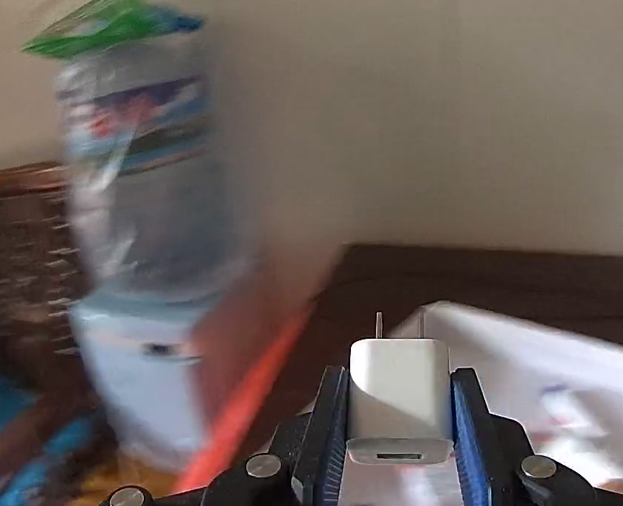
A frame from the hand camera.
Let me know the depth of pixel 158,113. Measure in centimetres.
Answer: The depth is 55.4 centimetres.
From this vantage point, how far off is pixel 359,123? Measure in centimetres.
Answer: 69.4 centimetres, roughly.
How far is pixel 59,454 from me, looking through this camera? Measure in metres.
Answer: 0.714 metres from the camera.
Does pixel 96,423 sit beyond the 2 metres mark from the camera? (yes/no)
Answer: No
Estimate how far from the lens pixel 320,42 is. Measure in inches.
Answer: About 26.2 inches.
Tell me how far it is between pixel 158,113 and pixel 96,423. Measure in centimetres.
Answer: 63.3 centimetres or so.
